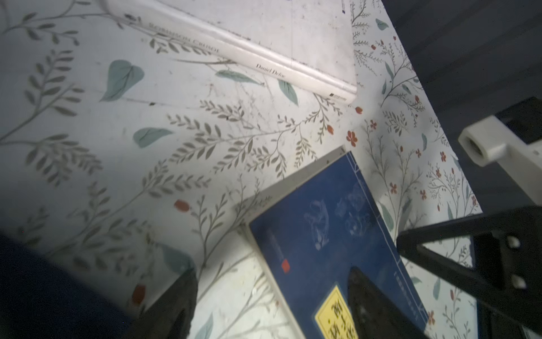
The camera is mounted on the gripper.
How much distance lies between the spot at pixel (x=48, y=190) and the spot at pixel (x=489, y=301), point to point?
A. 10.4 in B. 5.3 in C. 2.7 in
A. 10.4 in
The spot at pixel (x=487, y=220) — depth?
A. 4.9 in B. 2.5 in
A. 4.9 in
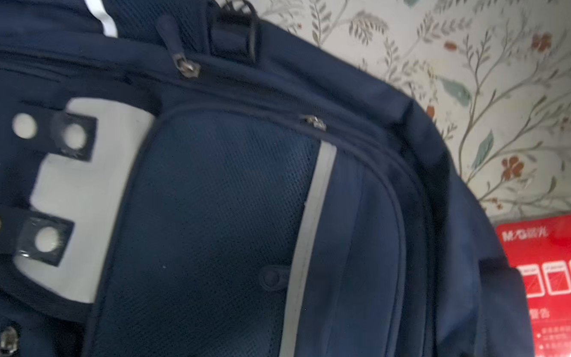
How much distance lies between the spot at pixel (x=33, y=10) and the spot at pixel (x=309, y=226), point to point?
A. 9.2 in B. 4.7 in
A. 9.2 in
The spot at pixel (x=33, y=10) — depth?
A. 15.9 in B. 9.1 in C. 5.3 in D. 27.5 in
B. 9.1 in
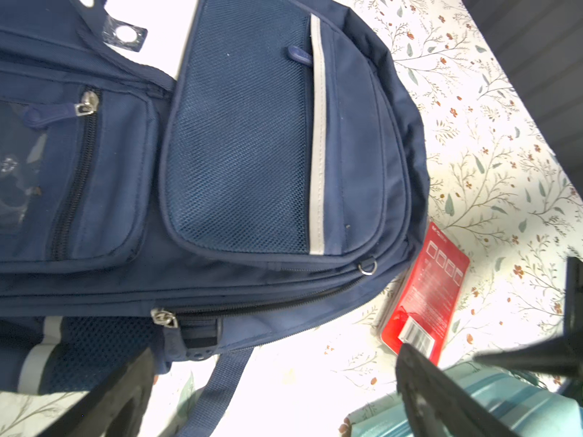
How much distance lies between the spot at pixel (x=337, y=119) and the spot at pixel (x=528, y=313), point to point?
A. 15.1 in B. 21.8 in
A. 15.1 in
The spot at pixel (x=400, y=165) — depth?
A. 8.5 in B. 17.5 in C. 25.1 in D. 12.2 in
A. 8.5 in
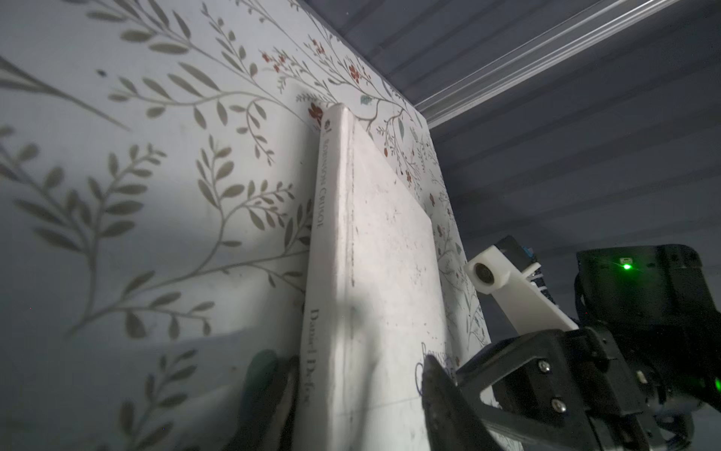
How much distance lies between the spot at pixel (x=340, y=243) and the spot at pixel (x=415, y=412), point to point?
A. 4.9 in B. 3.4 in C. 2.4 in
B. 3.4 in
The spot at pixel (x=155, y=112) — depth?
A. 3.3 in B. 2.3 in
A. 3.3 in
